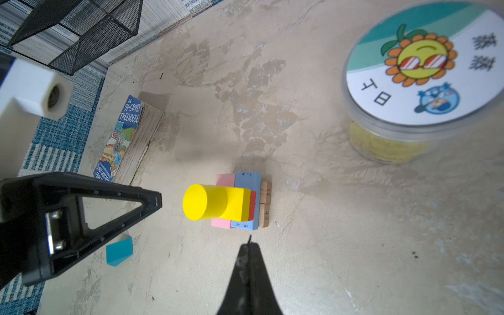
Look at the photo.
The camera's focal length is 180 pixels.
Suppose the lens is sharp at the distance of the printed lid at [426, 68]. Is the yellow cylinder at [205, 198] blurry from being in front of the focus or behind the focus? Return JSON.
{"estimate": "behind the focus"}
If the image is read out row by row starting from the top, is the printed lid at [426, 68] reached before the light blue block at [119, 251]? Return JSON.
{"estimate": "yes"}
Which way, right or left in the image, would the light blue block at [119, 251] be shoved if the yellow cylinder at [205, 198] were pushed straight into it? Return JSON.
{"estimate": "left"}
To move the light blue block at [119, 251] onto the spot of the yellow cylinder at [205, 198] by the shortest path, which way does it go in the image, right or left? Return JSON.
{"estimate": "right"}
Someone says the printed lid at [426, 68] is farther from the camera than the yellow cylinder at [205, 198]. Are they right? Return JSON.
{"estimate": "no"}
